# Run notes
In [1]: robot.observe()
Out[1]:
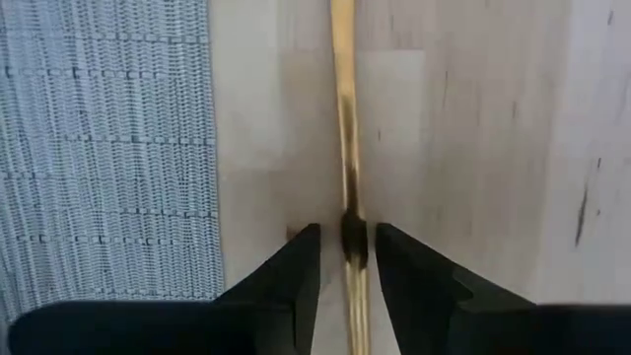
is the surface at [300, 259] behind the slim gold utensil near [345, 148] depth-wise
nope
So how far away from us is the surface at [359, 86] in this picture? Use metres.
0.099m
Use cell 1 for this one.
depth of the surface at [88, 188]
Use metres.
0.106m
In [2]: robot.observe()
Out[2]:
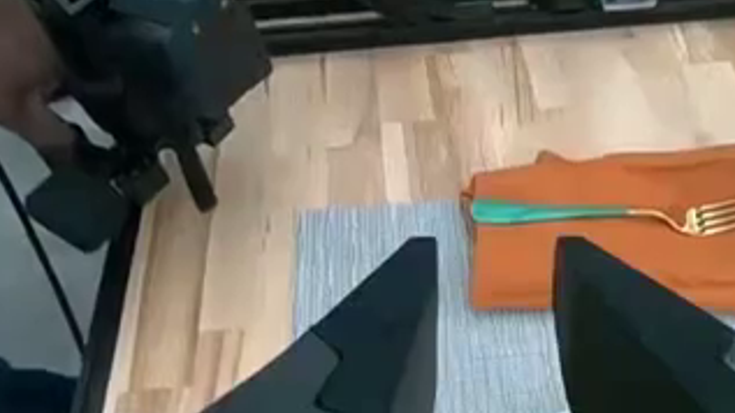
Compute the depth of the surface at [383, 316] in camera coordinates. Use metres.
0.079m
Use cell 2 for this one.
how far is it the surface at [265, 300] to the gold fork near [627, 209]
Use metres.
0.260m
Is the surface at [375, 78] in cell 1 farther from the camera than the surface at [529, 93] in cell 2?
nope
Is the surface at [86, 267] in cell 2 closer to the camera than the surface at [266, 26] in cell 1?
nope
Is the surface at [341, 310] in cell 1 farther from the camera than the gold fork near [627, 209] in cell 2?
nope
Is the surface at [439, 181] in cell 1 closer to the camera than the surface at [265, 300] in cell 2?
yep
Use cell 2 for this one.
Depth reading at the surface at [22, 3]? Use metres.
0.394m
